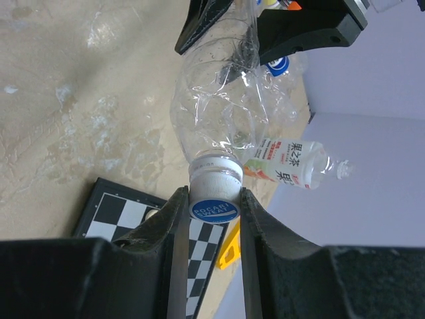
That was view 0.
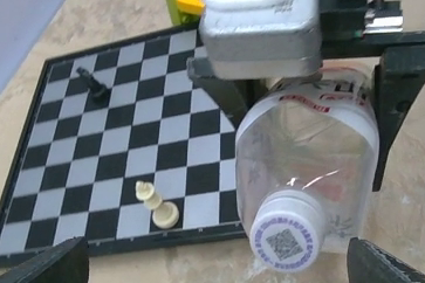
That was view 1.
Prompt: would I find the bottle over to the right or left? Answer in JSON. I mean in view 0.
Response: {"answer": "right"}

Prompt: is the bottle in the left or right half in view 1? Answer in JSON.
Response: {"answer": "right"}

